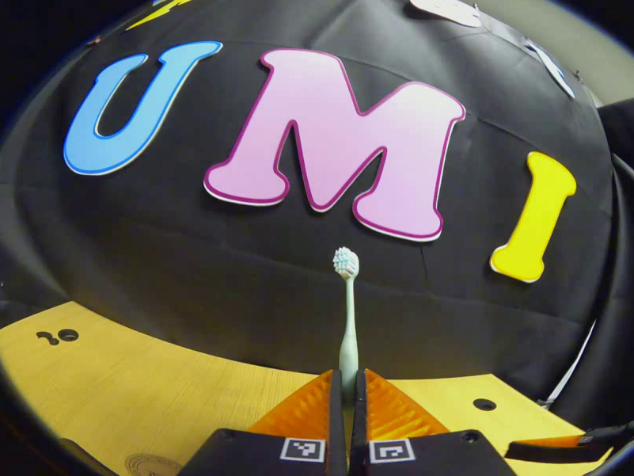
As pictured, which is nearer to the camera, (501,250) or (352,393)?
(352,393)

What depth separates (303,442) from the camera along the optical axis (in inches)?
2.26

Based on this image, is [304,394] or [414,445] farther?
[304,394]

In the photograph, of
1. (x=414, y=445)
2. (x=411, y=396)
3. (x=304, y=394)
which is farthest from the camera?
(x=411, y=396)

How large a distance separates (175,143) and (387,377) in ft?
2.00

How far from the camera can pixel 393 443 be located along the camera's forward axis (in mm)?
53

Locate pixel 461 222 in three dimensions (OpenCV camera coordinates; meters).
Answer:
(0.237, -0.035, 0.370)

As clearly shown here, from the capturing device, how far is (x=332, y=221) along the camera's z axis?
368 mm

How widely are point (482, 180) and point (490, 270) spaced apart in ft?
0.61

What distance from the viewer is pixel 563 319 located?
389 mm

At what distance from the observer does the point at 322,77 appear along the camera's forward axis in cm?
33.0

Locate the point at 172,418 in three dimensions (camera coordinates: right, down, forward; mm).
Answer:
(-204, 253, 208)

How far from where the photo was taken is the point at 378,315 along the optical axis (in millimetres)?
398

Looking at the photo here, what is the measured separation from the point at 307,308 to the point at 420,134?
368mm

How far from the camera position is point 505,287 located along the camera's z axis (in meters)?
0.38

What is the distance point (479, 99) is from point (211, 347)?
0.73 m

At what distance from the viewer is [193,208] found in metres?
0.35

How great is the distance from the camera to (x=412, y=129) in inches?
13.87

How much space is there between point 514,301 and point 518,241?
0.476 ft

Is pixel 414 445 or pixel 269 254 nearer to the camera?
pixel 414 445

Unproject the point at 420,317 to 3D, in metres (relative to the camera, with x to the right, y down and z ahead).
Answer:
(0.180, 0.156, 0.396)

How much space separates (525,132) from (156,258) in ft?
2.42

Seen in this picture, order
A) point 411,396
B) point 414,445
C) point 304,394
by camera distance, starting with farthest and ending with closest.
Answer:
point 411,396
point 304,394
point 414,445
